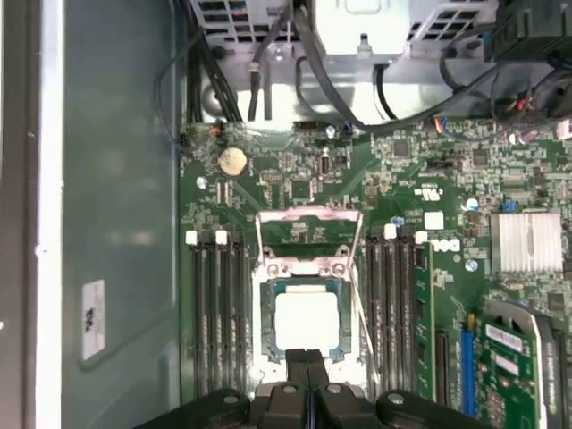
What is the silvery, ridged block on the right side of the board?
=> It is a heatsink.
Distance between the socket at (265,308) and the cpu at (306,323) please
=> approximately 30 mm
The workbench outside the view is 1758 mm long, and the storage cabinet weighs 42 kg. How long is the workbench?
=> The workbench is 1758 mm long.
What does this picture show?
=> It shows a top-down view of the inside of a computer or server chassis, with a green circuit board and a black gripper at the bottom edge.
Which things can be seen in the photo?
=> A green motherboard, a processor in its socket, memory slots, a heatsink, cables, a grey metal panel and a black gripper are in view.
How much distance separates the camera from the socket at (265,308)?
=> approximately 253 mm
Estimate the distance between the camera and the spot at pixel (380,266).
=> approximately 252 mm
